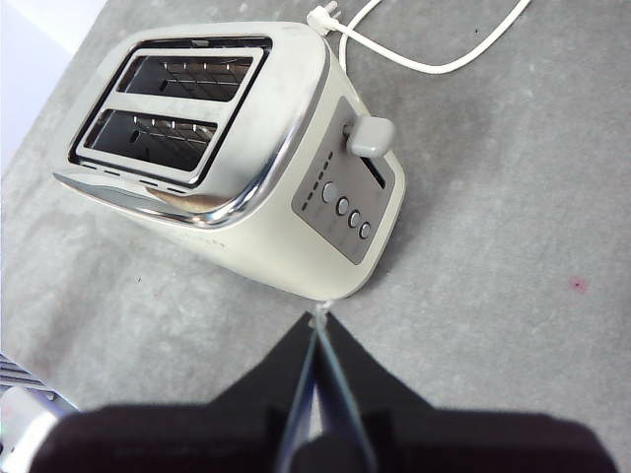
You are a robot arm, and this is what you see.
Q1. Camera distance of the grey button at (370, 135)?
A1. About 28.7 centimeters.

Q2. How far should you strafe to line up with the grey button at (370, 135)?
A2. Roughly 3.1 centimeters right.

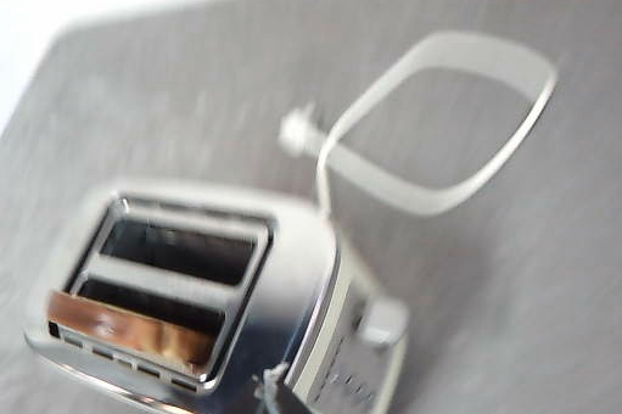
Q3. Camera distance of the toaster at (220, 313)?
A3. About 34.2 centimeters.

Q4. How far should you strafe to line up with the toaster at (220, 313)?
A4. Roughly 3.2 centimeters left.

